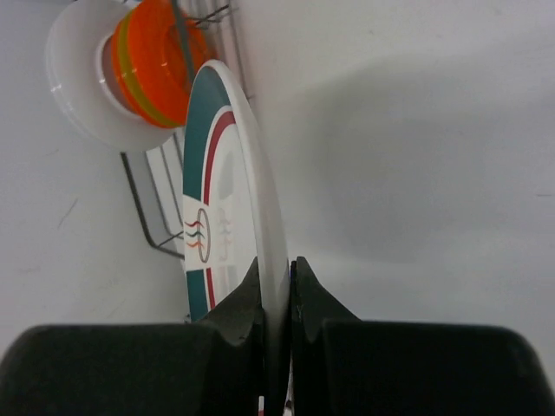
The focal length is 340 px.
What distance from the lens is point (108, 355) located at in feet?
0.105

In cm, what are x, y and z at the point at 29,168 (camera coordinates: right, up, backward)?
(-50.9, 8.4, -68.1)

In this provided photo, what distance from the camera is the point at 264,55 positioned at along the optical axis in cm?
42.0

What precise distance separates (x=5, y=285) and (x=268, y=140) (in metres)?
0.603

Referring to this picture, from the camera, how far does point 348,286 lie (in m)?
0.448

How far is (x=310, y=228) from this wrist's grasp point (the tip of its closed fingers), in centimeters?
31.5

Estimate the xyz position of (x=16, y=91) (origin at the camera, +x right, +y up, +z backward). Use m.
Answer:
(-0.524, 0.235, -0.665)

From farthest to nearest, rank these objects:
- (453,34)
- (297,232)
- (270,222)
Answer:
(297,232) → (453,34) → (270,222)

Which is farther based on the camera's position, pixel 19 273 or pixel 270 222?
pixel 19 273

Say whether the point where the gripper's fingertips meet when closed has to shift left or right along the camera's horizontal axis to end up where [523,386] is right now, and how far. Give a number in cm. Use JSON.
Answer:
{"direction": "right", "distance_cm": 2.3}

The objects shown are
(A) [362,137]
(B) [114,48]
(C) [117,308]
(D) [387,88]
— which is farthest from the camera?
(C) [117,308]

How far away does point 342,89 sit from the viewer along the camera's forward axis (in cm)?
36.1

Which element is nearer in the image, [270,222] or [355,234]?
[270,222]

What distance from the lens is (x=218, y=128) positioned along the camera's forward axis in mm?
195

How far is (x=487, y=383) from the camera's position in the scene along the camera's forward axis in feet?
0.099

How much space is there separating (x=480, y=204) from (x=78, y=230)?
0.764 metres

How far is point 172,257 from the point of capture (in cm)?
88.8

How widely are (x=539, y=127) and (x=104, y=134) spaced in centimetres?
45.2

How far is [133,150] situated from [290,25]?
10.04 inches

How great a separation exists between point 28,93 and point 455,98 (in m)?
0.778

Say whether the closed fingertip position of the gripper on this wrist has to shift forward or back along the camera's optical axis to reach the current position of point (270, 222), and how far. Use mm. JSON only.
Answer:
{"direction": "back", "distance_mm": 44}

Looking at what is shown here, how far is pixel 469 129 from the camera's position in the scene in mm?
291

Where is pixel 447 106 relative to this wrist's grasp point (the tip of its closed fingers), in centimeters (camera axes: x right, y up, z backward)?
(14.8, 11.5, -14.8)

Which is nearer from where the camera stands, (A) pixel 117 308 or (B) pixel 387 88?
(B) pixel 387 88

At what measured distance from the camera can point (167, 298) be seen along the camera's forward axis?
2.897ft

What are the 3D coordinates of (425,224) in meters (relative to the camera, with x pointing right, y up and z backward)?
(0.146, -0.014, -0.347)

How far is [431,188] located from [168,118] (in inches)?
12.55
